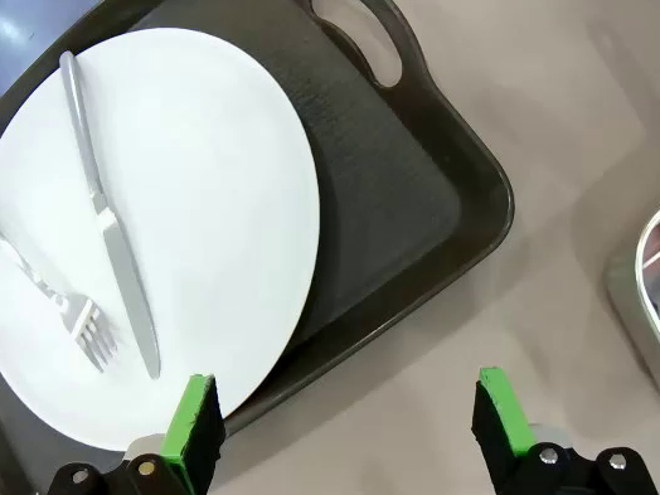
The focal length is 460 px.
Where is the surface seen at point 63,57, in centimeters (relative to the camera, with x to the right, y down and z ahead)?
(-18.0, -12.8, 25.3)

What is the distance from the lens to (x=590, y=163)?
0.231m

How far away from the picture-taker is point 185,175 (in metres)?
0.246

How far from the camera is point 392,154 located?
245mm

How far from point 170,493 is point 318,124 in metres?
0.212

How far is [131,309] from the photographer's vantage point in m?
0.242

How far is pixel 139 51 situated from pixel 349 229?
17.5cm

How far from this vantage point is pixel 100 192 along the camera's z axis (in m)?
0.252

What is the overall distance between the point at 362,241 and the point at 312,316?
48 mm

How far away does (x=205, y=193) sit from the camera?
0.795 feet

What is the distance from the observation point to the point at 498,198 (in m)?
0.214

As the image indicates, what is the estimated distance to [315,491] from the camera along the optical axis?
0.230 meters

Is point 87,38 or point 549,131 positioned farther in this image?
point 87,38

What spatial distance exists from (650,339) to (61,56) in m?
0.391

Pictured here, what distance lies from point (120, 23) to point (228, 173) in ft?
0.508

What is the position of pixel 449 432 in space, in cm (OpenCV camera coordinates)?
(6.3, 9.9, 22.5)

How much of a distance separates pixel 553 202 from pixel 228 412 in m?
0.207

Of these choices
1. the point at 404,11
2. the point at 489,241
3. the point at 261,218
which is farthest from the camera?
the point at 404,11

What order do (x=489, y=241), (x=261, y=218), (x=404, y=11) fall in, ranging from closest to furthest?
(x=489, y=241), (x=261, y=218), (x=404, y=11)

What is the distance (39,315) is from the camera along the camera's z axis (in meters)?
0.251

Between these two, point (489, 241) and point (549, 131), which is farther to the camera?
point (549, 131)

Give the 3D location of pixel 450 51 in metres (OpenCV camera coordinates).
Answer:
(0.072, -0.118, 0.251)

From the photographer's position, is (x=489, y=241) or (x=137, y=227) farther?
(x=137, y=227)
